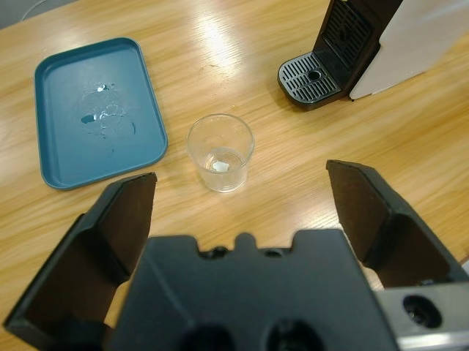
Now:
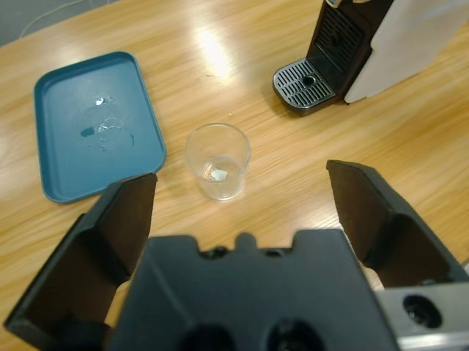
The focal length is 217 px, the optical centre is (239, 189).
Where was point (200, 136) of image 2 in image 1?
[203, 126]
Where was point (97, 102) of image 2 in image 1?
[99, 89]
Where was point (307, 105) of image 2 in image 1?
[311, 100]
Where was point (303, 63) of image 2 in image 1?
[309, 57]
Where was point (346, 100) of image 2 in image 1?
[351, 96]
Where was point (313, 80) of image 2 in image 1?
[318, 74]
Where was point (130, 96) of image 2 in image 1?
[133, 84]
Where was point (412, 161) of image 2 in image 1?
[414, 160]
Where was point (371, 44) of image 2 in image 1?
[379, 40]
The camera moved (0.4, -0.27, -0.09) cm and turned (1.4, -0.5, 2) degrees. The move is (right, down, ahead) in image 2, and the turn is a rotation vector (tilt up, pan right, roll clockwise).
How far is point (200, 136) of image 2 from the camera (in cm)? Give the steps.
In image 1: (203, 126)
Lens distortion: small
With the camera's turn undone = (203, 126) rotated by (-1.4, 0.5, -2) degrees = (203, 133)
Disparity in x = 203 - 200 = 3 px, too small to triangulate
Estimated depth ~ 24.6 cm
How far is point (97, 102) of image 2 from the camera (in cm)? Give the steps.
In image 1: (99, 89)
Lens distortion: small
With the camera's turn undone = (99, 89) rotated by (-1.4, 0.5, -2) degrees = (100, 101)
Disparity in x = 100 - 97 = 3 px, too small to triangulate
Estimated depth ~ 34.3 cm
